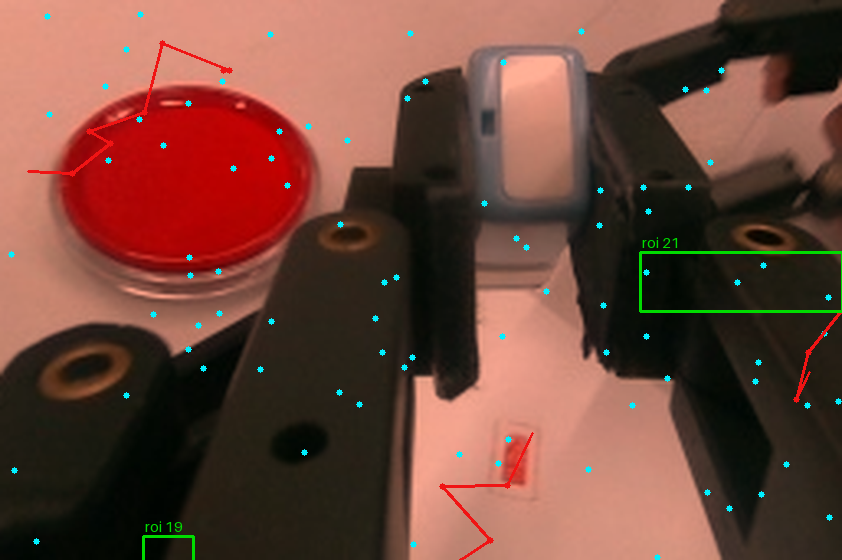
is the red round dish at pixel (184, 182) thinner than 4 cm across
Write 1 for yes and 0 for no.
0
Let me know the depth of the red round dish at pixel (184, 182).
22.1 cm
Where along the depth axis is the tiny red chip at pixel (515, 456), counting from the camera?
20.2 cm
